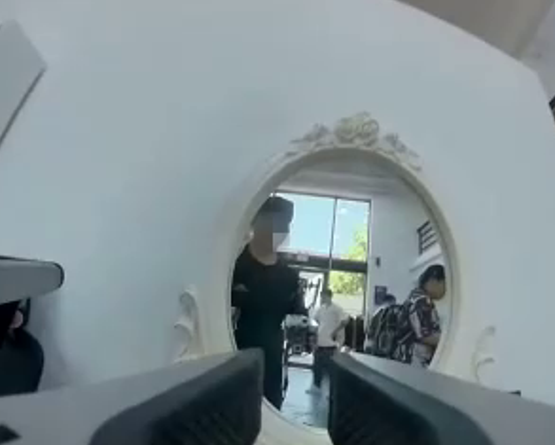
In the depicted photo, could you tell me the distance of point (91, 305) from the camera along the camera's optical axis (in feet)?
1.956

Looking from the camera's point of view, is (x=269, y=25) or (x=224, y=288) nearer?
(x=224, y=288)

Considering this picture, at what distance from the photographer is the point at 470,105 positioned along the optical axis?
0.684 metres

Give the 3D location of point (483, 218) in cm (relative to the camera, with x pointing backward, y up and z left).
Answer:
(-57.0, 0.7, -48.0)

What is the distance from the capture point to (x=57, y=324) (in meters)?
0.586

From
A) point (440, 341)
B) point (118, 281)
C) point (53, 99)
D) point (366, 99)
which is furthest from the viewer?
point (53, 99)

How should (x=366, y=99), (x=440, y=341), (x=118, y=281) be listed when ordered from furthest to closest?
1. (x=366, y=99)
2. (x=118, y=281)
3. (x=440, y=341)

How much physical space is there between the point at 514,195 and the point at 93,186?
1.091 m

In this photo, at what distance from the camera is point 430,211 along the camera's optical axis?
1.880 feet

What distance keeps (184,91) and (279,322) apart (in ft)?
2.216

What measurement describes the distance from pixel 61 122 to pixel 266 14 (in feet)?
2.554

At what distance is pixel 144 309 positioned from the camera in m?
0.585

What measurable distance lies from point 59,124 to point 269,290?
0.858m

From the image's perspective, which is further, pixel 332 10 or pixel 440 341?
pixel 332 10

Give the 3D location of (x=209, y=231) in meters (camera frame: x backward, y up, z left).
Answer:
(-0.630, -0.021, 0.152)

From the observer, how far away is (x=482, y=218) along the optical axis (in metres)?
0.570

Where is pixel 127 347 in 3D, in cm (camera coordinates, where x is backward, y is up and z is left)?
(-56.1, -27.0, 32.6)

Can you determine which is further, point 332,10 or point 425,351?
point 332,10

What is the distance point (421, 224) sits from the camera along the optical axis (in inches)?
23.48

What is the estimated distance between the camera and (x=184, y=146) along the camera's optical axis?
70.9cm

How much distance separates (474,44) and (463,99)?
330 millimetres

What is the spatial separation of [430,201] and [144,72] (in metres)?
0.911

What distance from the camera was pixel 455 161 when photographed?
626mm
